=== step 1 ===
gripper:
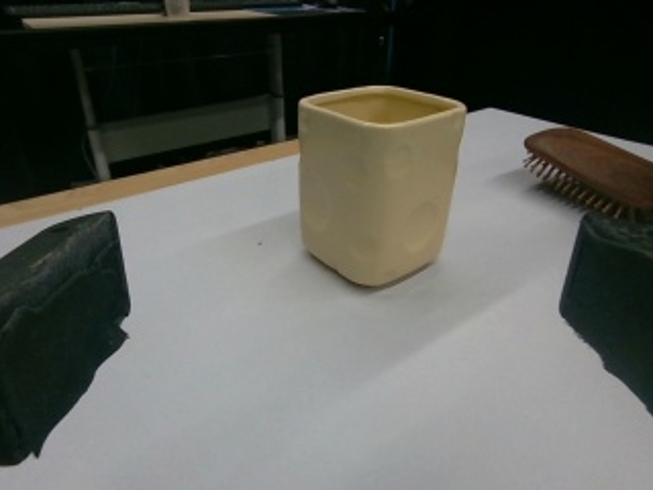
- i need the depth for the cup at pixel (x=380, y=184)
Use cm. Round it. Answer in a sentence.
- The camera is separated from the cup at pixel (x=380, y=184) by 25 centimeters.
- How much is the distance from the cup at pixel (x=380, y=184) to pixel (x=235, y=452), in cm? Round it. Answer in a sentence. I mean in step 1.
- Between the cup at pixel (x=380, y=184) and pixel (x=235, y=452), the distance is 15 centimeters.
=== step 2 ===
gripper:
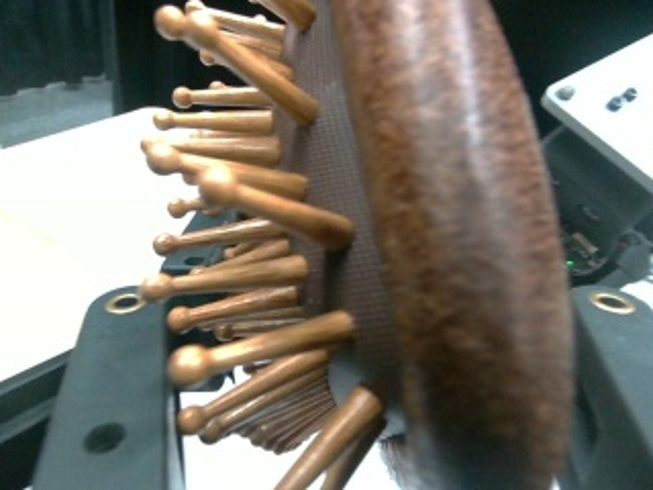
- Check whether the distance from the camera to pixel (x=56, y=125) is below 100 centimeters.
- no
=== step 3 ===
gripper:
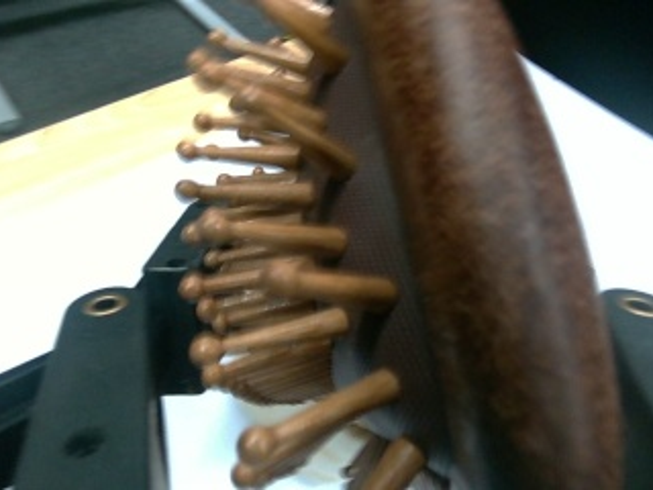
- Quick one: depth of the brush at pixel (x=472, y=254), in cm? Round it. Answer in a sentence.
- The camera is separated from the brush at pixel (x=472, y=254) by 5 centimeters.
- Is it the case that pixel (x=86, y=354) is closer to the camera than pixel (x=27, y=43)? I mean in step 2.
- yes
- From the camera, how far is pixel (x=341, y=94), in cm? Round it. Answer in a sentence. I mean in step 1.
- Pixel (x=341, y=94) is at a depth of 30 centimeters.
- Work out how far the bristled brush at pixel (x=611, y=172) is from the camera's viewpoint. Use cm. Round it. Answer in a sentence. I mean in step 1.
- The bristled brush at pixel (x=611, y=172) lies at roughly 39 centimeters from the camera.
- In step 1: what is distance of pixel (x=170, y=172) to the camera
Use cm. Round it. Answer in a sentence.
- The picture puts pixel (x=170, y=172) at a depth of 50 centimeters.
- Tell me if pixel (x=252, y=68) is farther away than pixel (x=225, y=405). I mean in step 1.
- yes
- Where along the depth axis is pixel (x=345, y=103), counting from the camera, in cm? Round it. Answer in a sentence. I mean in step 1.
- Pixel (x=345, y=103) appears at a camera distance of 30 centimeters.
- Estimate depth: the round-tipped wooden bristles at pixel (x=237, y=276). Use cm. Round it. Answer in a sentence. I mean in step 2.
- Along the camera's viewing axis, the round-tipped wooden bristles at pixel (x=237, y=276) are 8 centimeters out.
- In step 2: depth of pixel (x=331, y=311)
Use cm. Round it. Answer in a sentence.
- Pixel (x=331, y=311) appears at a camera distance of 7 centimeters.
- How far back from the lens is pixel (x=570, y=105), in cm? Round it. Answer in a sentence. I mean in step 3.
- The depth at pixel (x=570, y=105) is 48 centimeters.
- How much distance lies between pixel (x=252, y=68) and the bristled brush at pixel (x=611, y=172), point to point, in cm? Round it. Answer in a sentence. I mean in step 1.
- The segment joining pixel (x=252, y=68) and the bristled brush at pixel (x=611, y=172) has a length of 176 centimeters.
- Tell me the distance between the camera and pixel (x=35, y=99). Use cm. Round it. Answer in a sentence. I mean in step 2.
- From the lens, pixel (x=35, y=99) is about 205 centimeters away.
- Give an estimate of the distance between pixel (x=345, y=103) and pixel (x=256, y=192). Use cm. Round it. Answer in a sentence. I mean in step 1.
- Pixel (x=345, y=103) and pixel (x=256, y=192) are 15 centimeters apart.
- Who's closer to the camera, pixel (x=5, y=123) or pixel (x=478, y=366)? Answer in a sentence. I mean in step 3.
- In the comparison between pixel (x=5, y=123) and pixel (x=478, y=366), the closer to the camera is pixel (x=478, y=366).
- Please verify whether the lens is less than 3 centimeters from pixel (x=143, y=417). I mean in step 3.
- no
